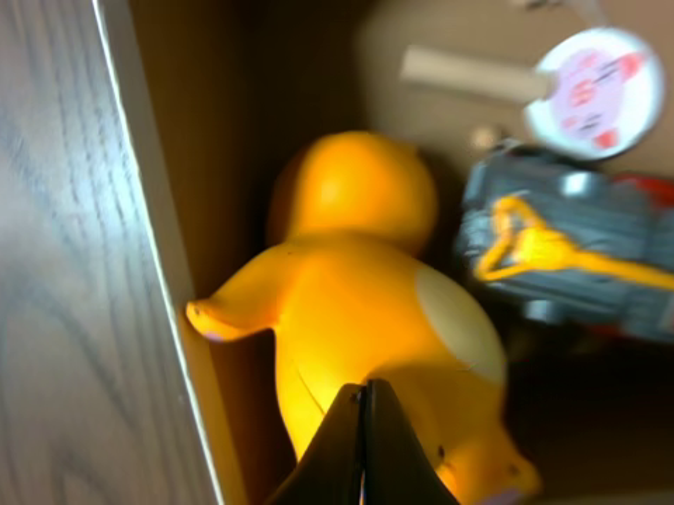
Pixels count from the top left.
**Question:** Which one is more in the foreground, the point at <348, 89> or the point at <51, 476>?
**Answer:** The point at <348, 89> is closer.

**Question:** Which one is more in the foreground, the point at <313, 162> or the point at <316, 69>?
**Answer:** The point at <313, 162> is closer.

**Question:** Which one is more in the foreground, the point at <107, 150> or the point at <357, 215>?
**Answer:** The point at <357, 215> is closer.

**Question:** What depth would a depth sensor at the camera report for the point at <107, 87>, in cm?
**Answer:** The depth is 21.6cm.

